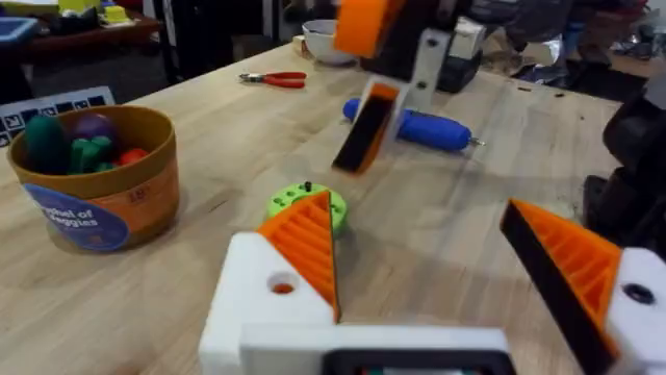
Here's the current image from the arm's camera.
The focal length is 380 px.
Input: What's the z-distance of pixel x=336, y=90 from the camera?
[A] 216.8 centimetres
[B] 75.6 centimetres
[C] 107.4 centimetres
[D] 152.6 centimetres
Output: [B]
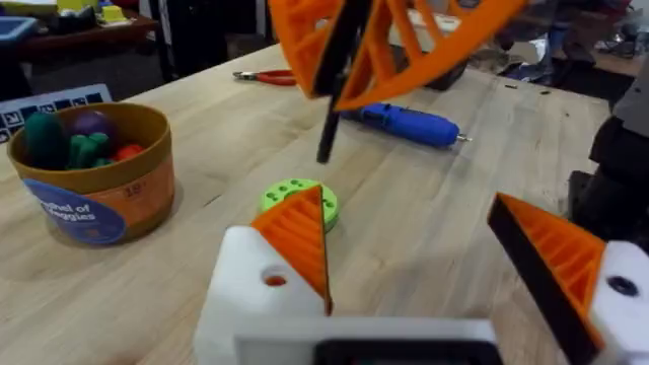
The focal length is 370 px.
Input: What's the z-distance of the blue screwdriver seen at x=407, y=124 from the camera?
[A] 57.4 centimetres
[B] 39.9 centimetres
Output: [A]
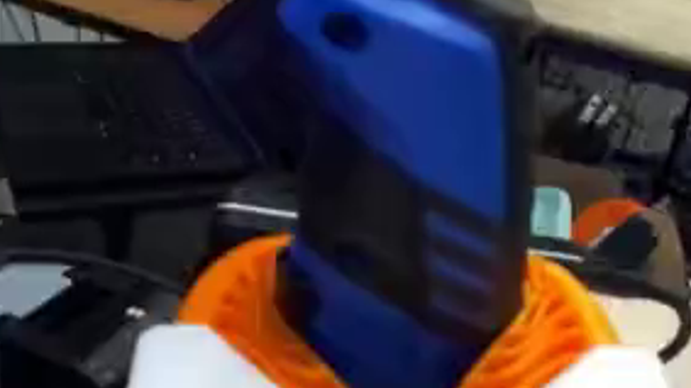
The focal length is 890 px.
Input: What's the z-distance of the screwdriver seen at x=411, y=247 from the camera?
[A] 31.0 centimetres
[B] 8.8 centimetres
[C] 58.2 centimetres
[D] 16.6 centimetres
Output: [D]
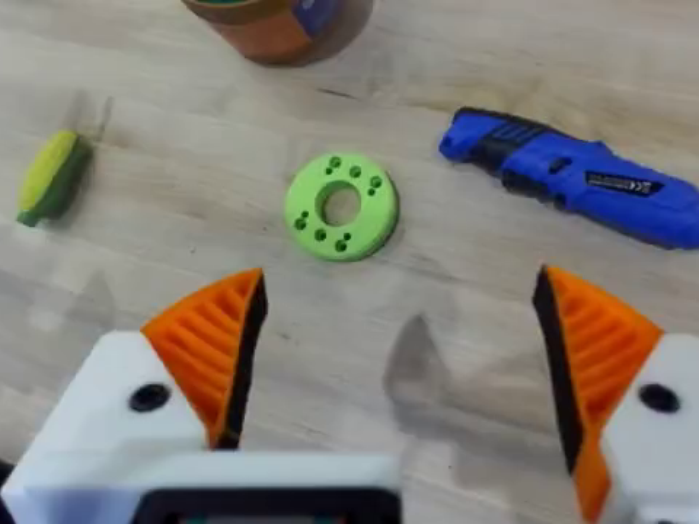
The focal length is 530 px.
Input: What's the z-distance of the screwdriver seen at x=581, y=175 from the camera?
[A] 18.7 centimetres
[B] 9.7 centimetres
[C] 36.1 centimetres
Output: [C]
